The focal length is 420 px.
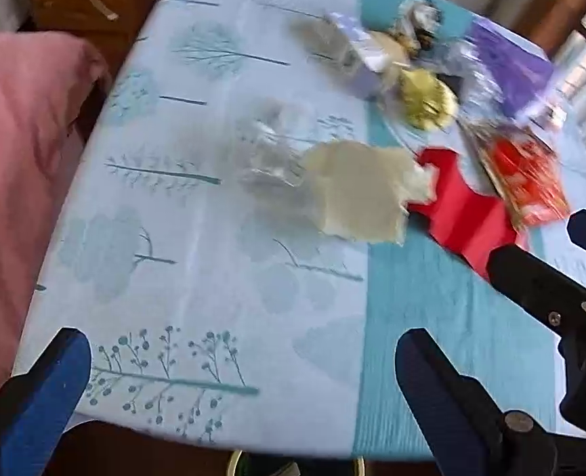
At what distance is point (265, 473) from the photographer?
0.77m

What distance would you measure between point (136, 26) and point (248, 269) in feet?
3.72

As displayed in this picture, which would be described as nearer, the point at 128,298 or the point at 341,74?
the point at 128,298

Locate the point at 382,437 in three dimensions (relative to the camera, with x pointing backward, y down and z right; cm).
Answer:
(-28.0, 14.7, 7.0)

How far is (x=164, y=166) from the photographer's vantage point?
32.3cm

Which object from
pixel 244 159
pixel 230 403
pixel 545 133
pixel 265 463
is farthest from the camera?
pixel 265 463

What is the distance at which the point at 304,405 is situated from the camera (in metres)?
0.28

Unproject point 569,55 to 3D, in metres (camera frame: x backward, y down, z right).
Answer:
(-0.759, -0.413, 0.673)

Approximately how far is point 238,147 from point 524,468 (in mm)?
325

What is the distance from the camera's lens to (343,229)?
30.9cm

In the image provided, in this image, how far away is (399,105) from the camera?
0.43 meters

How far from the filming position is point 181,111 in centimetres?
35.1

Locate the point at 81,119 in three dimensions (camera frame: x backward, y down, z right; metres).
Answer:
(-0.548, -0.178, -0.313)

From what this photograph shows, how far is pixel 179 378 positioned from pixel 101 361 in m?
0.05

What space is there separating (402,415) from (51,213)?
1.474 ft

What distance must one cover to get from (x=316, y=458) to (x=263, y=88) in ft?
1.08

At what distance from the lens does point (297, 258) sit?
321 millimetres

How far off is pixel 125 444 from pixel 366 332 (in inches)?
28.42

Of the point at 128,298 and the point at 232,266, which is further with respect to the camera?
the point at 232,266

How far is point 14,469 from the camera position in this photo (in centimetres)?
6.2

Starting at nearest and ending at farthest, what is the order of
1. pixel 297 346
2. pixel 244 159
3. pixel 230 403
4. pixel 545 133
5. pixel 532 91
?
pixel 230 403
pixel 297 346
pixel 244 159
pixel 532 91
pixel 545 133

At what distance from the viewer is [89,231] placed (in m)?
0.28

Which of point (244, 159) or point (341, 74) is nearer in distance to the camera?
point (244, 159)
